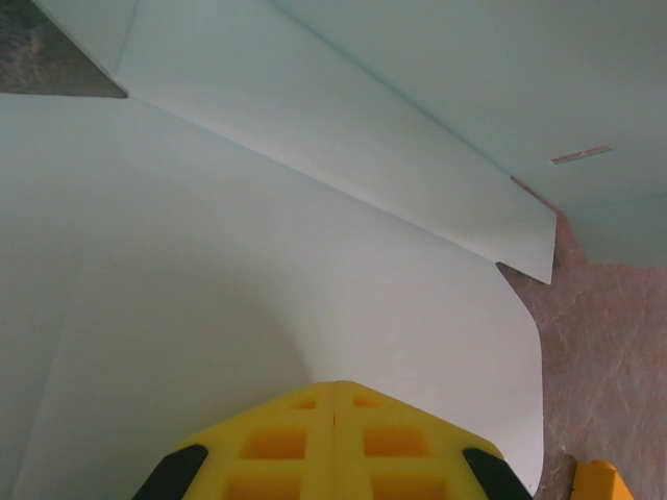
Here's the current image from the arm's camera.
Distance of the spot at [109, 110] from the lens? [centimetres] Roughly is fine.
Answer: Roughly 8 centimetres from the viewpoint.
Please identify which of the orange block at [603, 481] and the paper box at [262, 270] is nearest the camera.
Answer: The paper box is the nearer one.
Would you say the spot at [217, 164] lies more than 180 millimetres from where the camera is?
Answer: no
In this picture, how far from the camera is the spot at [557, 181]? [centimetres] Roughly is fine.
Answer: Roughly 17 centimetres from the viewpoint.
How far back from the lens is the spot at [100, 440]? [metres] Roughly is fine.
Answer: I'd estimate 0.07 metres.
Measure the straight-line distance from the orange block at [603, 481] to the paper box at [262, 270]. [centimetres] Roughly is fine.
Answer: About 18 centimetres apart.
